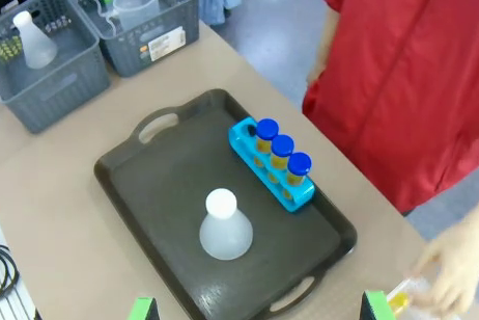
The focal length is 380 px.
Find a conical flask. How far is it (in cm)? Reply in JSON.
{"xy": [224, 229], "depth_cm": 51.2}
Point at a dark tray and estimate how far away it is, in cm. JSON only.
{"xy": [160, 178], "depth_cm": 63.9}
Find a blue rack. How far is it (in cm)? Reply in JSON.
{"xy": [273, 172], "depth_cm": 58.6}
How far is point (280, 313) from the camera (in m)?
0.52
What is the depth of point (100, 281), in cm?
56.8
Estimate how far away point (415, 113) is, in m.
0.56
